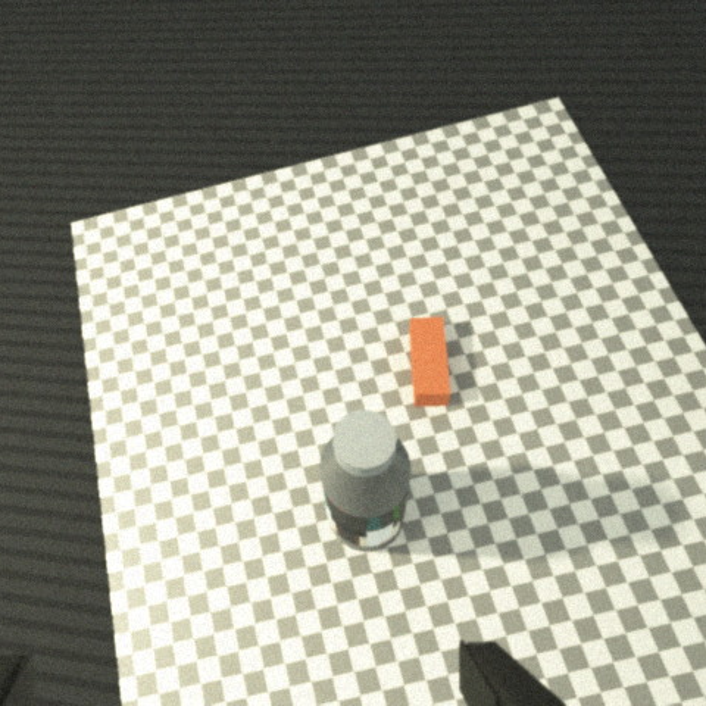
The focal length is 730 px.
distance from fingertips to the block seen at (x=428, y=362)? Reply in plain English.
From the fingertips, the distance to the block seen at (x=428, y=362) comes to 36.2 cm.
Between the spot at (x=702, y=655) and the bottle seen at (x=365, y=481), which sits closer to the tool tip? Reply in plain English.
Out of the spot at (x=702, y=655) and the bottle seen at (x=365, y=481), the TCP is closer to the bottle seen at (x=365, y=481).
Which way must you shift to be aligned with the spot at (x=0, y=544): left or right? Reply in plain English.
From the hand's current position, the spot at (x=0, y=544) is to the left.
